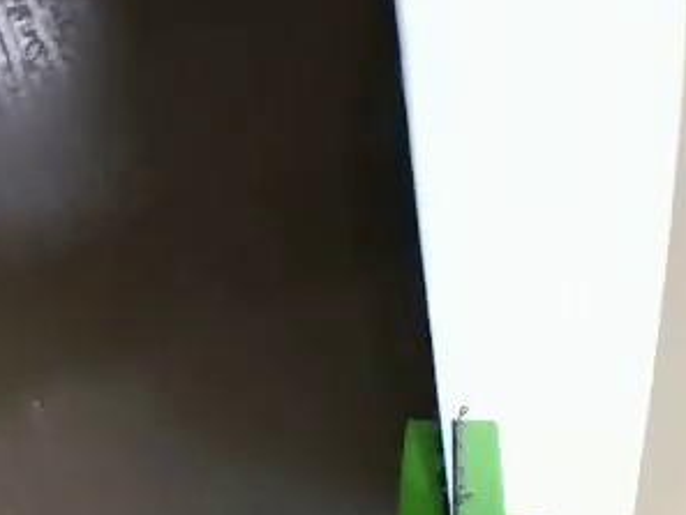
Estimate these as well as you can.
- As seen in the photo, which lies farther from the camera: pixel column 239, row 250 or pixel column 555, row 118?
(a) pixel column 239, row 250
(b) pixel column 555, row 118
- (a)
- Give me the direct distance from pixel column 555, row 118 to pixel column 352, row 370.
(a) 16.4 cm
(b) 10.9 cm
(c) 7.3 cm
- (b)
- Depth of pixel column 88, row 426 from the viewer?
(a) 4.7 cm
(b) 20.9 cm
(c) 9.9 cm
- (b)
- From the camera's point of view, is pixel column 148, row 86 more than 8 cm away?
(a) Yes
(b) No
- (a)
- is pixel column 363, row 303 more distant from the lens than pixel column 42, row 296
(a) Yes
(b) No
- (a)
